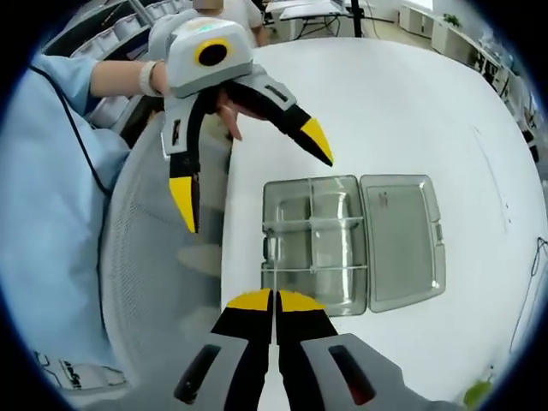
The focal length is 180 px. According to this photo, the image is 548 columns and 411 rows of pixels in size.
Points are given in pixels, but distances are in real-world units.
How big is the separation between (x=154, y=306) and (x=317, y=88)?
50.4 cm

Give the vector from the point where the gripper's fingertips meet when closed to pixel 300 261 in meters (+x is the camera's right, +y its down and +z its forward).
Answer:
(0.030, 0.006, 0.101)

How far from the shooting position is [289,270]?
0.736 feet

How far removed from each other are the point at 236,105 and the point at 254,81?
4.4cm

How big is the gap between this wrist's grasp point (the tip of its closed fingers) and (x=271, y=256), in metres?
0.082

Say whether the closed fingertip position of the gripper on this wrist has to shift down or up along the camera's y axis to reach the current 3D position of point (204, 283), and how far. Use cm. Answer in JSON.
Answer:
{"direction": "down", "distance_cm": 6.6}

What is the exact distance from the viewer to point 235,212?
275mm

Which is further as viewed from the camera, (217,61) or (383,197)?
(383,197)

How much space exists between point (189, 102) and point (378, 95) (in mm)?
358

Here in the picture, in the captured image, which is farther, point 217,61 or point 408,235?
point 408,235

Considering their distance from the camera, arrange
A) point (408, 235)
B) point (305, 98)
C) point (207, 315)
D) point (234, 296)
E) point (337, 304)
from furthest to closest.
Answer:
point (305, 98), point (207, 315), point (234, 296), point (337, 304), point (408, 235)

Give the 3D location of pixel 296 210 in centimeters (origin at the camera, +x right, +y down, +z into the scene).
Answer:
(3.0, 0.1, 24.9)

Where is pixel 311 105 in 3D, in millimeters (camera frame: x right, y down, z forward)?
(70, -201, 306)

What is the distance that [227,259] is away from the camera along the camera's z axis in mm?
255

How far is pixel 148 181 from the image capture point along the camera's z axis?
0.713 feet

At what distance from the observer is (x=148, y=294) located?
19.9 cm

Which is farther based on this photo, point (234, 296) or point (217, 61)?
point (234, 296)

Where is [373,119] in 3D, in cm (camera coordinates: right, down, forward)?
(17.8, -16.2, 26.2)

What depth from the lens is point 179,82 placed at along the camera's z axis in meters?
0.103

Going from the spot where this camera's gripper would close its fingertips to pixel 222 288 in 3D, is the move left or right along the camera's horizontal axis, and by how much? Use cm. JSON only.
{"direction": "left", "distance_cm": 8.2}

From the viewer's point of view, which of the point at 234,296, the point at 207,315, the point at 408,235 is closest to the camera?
the point at 408,235

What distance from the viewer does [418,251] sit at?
16.7 centimetres

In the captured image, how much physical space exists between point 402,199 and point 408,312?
0.155 metres

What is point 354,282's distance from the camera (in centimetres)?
19.6

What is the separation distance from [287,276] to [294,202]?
102 mm

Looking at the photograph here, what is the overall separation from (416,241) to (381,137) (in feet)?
0.587

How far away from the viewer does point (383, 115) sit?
26.0 cm
